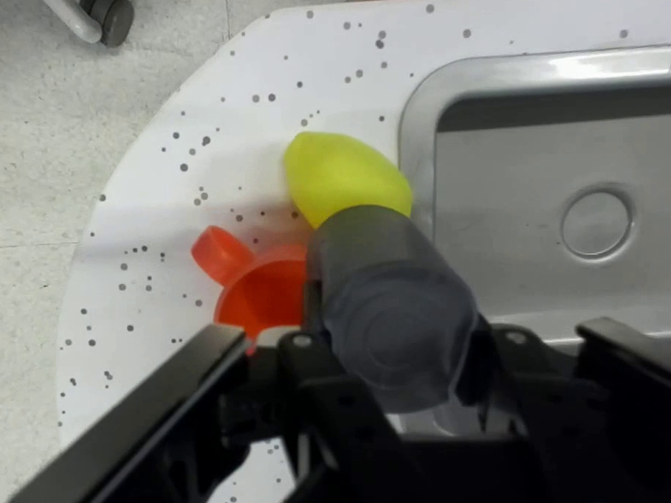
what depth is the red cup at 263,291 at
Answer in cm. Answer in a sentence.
It's about 20.4 cm away.
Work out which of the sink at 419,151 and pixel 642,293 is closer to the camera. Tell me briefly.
the sink at 419,151
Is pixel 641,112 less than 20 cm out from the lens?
No.
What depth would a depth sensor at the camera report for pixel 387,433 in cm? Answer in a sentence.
That's 9.0 cm.
